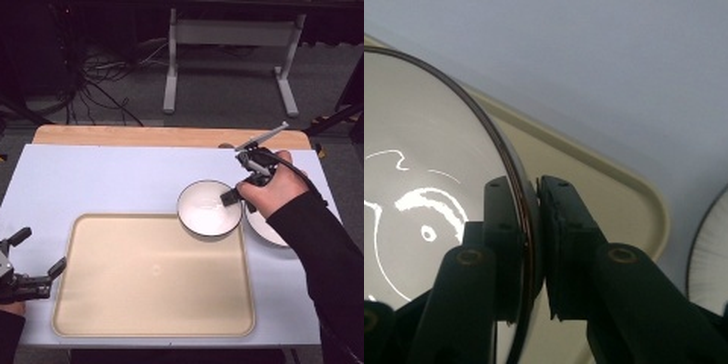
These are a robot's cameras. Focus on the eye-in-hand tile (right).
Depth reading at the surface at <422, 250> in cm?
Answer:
13.4
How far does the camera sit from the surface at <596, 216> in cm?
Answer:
23.9
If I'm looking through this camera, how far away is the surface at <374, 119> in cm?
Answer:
10.6
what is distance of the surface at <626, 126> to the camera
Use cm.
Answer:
24.8
